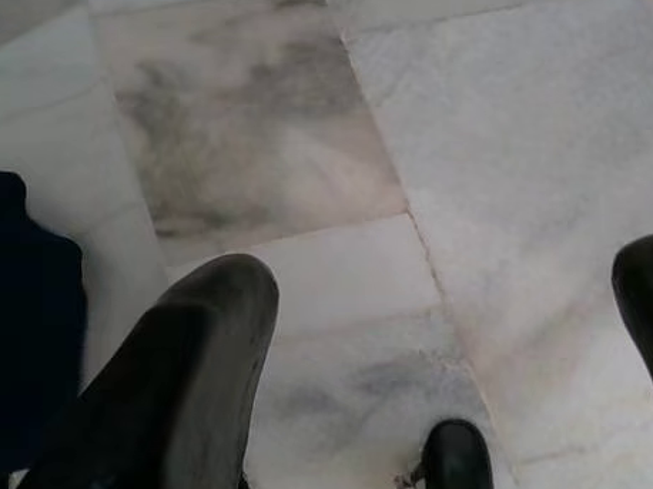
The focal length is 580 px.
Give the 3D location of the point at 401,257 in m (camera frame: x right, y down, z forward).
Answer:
(0.084, 0.015, 0.631)

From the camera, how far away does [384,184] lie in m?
0.646

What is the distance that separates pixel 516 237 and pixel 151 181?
0.436 m

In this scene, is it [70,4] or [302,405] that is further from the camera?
[70,4]

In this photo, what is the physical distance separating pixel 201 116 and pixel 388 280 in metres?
0.303

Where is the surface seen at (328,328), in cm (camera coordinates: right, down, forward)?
(0.4, 9.4, 63.7)

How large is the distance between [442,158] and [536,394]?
0.273m

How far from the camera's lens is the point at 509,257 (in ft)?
1.987

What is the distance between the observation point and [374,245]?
0.639 metres

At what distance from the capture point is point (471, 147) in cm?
63.1

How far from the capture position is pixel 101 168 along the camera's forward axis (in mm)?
734

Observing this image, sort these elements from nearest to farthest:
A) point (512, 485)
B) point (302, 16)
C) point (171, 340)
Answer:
point (171, 340)
point (512, 485)
point (302, 16)

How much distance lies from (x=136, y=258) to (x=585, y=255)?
0.516 metres

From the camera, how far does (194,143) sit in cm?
70.6

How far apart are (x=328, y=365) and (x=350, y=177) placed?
0.699ft

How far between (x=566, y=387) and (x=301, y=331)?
11.40 inches

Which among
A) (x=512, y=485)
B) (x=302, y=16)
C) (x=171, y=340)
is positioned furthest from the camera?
(x=302, y=16)

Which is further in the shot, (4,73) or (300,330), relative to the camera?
(4,73)

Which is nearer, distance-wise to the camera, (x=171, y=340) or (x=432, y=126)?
(x=171, y=340)

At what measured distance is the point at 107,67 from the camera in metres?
0.753

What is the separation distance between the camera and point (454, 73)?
646 mm

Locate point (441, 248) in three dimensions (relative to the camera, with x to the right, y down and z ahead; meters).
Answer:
(0.127, 0.005, 0.623)

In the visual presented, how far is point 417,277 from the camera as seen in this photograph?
2.047 ft
